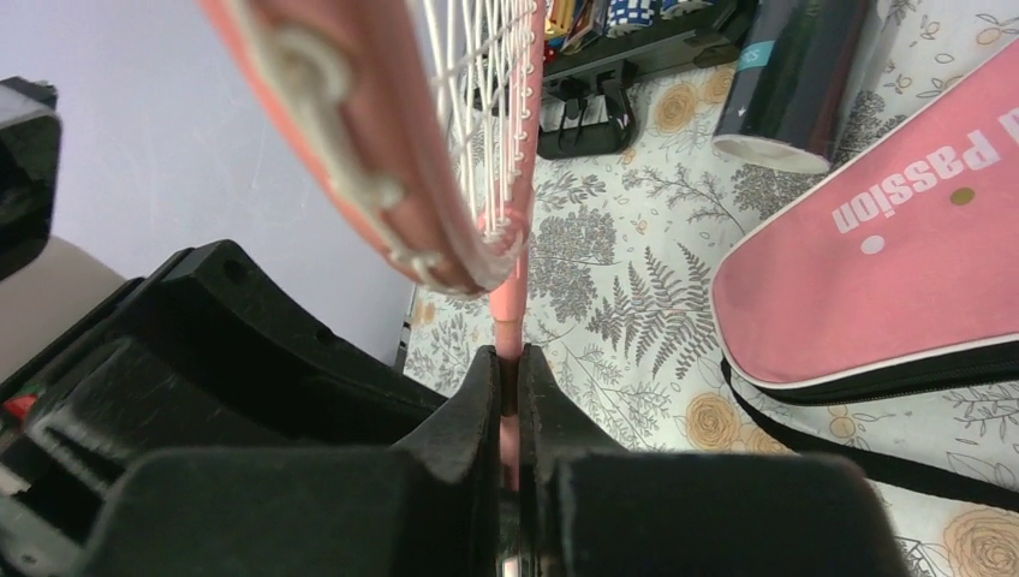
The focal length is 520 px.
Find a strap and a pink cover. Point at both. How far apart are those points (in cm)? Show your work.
Strap: pixel (897, 471), depth ≈ 25.6 cm
Pink cover: pixel (868, 283), depth ≈ 25.2 cm
Difference in the image plane ≈ 9.6 cm
Depth difference = 25.6 - 25.2 = 0.4 cm
Distance = √(difference in the image plane² + depth difference²) = √(9.6² + 0.4²) = 9.6 cm
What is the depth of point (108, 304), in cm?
13.8
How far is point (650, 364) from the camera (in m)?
0.388
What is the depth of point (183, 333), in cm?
14.1
